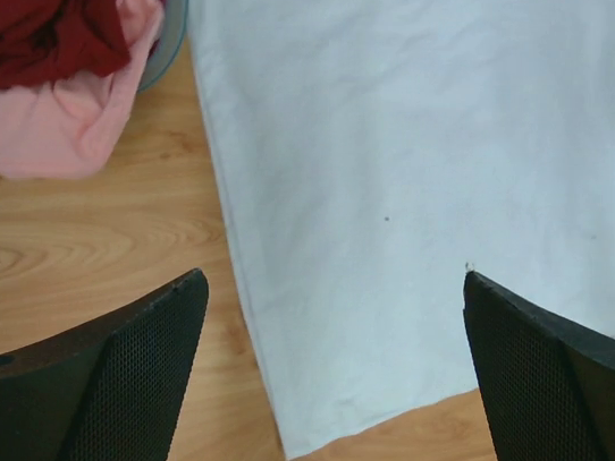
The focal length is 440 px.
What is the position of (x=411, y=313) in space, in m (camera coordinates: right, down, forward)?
(0.104, 0.083, 0.438)

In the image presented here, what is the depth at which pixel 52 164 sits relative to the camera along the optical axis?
30.1 cm

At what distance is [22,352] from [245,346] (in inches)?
13.10

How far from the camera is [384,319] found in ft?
1.418

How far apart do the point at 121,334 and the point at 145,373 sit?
0.016 metres

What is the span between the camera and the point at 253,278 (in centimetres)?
40.6

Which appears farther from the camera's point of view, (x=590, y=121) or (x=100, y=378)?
(x=590, y=121)

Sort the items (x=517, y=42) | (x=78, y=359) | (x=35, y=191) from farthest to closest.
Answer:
(x=517, y=42), (x=35, y=191), (x=78, y=359)

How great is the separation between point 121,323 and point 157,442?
1.36 inches

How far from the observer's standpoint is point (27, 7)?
281mm

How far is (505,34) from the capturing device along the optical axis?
0.467 metres

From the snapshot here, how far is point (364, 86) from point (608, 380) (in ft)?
1.314

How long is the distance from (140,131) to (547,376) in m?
0.374

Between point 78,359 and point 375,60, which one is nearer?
point 78,359

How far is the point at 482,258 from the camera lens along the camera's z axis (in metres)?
0.457

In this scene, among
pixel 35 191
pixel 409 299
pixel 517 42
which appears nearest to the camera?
pixel 35 191

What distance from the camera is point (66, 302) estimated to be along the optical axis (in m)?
0.374

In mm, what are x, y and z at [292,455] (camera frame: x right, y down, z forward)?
(-14, 209, 411)

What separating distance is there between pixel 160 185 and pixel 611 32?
0.540m

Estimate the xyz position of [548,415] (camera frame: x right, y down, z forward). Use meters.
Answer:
(0.049, 0.038, 0.086)

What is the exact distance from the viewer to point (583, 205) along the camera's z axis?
0.486m

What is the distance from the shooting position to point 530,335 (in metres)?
0.094

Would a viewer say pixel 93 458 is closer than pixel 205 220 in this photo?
Yes
